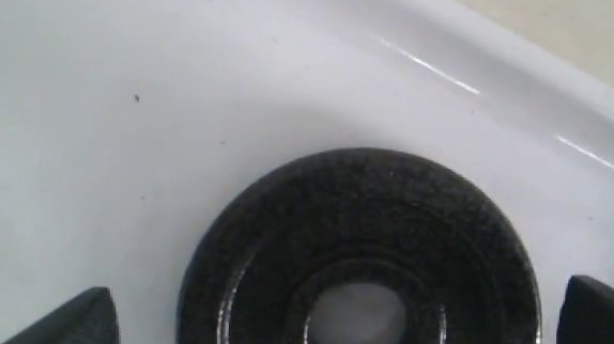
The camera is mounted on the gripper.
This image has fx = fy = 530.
| the black plate near (359, 311) approach-axis distance ahead of gripper (inches) | 0.9 |
